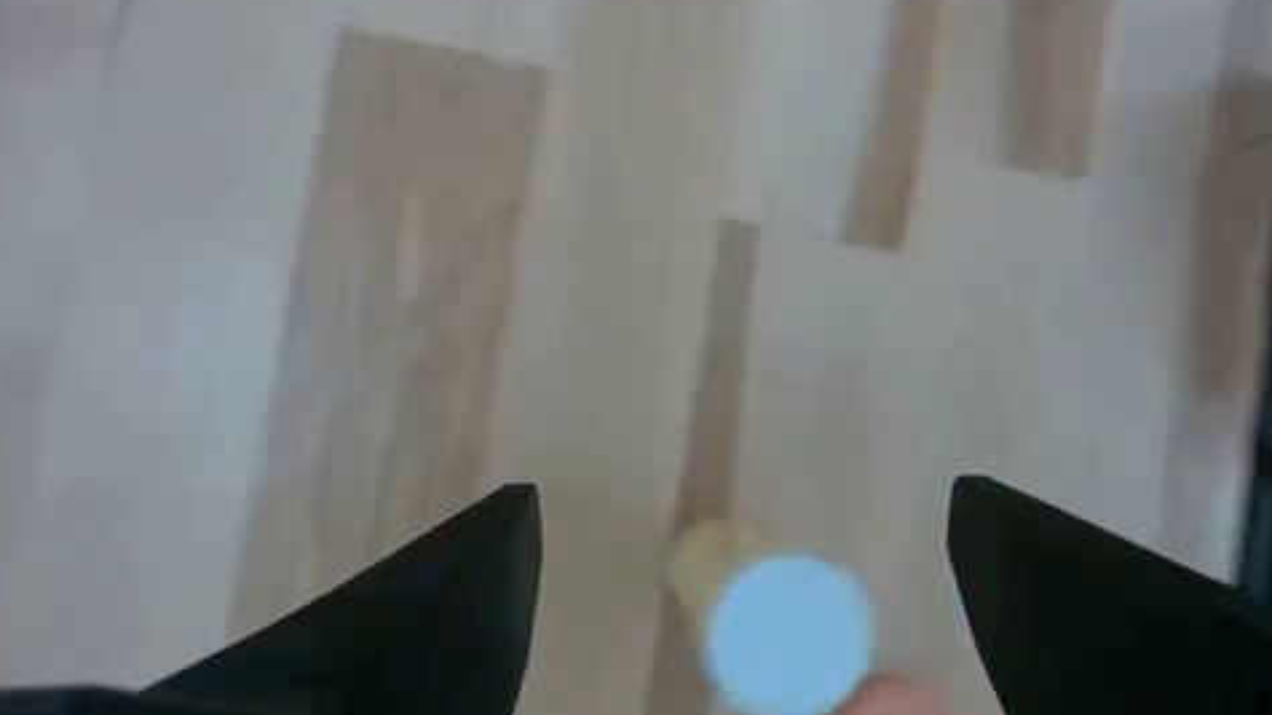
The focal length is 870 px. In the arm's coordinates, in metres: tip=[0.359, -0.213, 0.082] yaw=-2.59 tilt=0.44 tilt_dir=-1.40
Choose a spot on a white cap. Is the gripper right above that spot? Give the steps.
White cap: pixel (793, 611)
Where the gripper would land: (641, 473)
Error right in the image ≈ 0.015 m
Error up in the image ≈ -0.017 m
Image right, in the arm's axes = (cos(yaw), sin(yaw)) = (cos(-2.59), sin(-2.59)) = (-0.852, -0.524)
Image up, in the arm's axes = (-sin(yaw), cos(yaw)) = (0.524, -0.852)
Move = error right × image right + error up × image up = 0.015 × (-0.852, -0.524) + (-0.017) × (0.524, -0.852) = (-0.022, 0.007) m
New position = tip + move = (0.359, -0.213) + (-0.022, 0.007) = (0.337, -0.206) m
Length of the move = √((-0.022)² + 0.007²) = 0.023 m
Lined up (within 0.02 m)? 0.023 ≥ 0.02, so no
